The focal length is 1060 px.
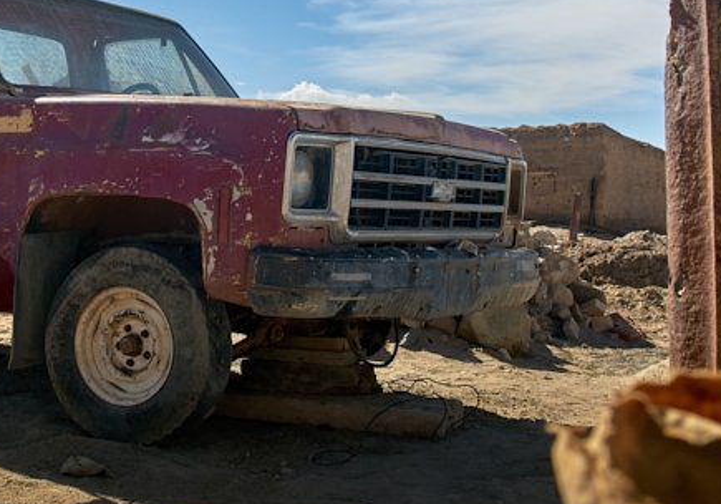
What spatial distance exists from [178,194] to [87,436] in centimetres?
118

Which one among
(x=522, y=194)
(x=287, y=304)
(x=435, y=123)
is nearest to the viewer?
(x=287, y=304)

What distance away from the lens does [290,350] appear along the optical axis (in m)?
5.18

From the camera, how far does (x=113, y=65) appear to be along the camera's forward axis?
5366 millimetres

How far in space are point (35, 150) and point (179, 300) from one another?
96 centimetres

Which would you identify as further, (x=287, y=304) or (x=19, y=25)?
(x=19, y=25)

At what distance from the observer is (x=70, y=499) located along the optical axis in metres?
3.73

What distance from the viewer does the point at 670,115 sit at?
3934mm

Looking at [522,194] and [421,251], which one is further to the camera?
[522,194]

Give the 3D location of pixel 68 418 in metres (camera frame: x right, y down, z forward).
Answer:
(-1.35, 0.78, 4.90)

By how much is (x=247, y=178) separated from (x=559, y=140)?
32.7 ft

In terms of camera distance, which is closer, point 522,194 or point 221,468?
point 221,468

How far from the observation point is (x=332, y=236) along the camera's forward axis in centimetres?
413

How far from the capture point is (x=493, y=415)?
19.1 feet

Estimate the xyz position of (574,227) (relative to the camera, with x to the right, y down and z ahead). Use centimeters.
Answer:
(234, -30, 1238)

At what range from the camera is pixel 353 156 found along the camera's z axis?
4.20 meters

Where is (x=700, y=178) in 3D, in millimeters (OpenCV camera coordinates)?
(1143, -265, 3845)

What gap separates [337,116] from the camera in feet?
13.6

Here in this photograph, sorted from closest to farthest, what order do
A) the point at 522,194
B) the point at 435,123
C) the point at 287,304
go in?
the point at 287,304
the point at 435,123
the point at 522,194

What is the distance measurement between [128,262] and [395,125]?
1246mm

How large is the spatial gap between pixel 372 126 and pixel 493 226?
1.23 meters

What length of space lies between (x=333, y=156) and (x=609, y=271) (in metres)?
7.28

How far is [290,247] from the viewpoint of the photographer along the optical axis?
4.01 meters
